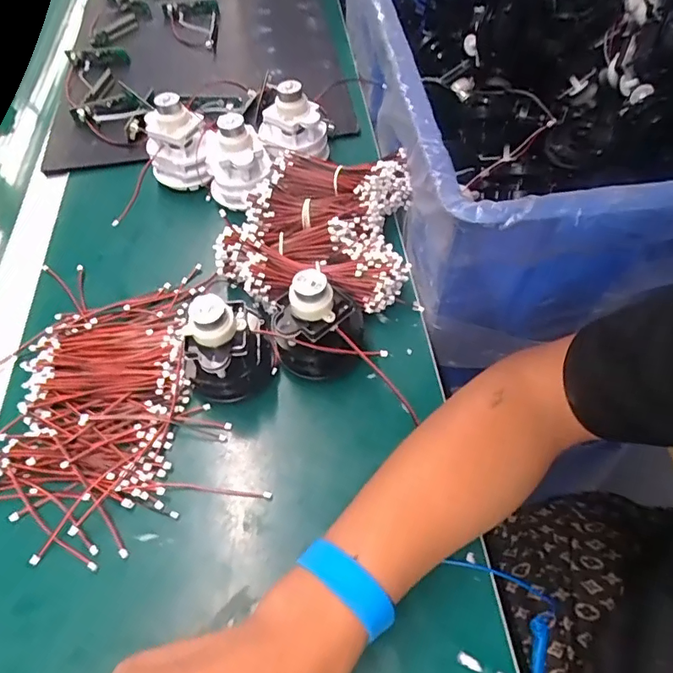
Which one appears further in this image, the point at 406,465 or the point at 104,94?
the point at 104,94

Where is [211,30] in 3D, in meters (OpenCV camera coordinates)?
(-0.177, -0.434, 0.721)

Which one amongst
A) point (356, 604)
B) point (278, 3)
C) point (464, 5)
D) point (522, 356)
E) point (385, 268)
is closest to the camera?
point (356, 604)

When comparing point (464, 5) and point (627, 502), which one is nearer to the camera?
point (627, 502)

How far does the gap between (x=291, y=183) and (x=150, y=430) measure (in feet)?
0.878

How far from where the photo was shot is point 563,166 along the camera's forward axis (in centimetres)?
54.6

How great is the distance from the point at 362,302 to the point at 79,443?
0.789 feet

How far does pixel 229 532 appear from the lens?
341 millimetres

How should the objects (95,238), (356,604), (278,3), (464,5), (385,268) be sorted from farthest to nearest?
(278,3) > (464,5) > (95,238) > (385,268) > (356,604)

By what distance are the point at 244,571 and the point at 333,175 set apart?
35.3cm

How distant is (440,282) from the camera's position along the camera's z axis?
1.304 feet

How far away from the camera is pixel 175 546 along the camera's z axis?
33.8 cm

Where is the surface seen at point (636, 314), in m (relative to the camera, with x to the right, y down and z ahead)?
(0.173, -0.013, 0.294)

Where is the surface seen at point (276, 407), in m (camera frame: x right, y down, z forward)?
(-0.047, 0.054, 0.392)

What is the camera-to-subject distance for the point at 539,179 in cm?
50.2

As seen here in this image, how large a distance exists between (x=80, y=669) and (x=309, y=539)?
150 millimetres

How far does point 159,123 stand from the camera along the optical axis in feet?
1.636

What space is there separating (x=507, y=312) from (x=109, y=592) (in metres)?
0.352

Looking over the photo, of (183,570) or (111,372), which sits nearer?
(183,570)

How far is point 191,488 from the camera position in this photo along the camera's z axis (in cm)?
35.8

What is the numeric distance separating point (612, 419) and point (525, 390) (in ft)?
0.184

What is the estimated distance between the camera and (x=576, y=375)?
31.6cm

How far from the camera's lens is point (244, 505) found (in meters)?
0.350
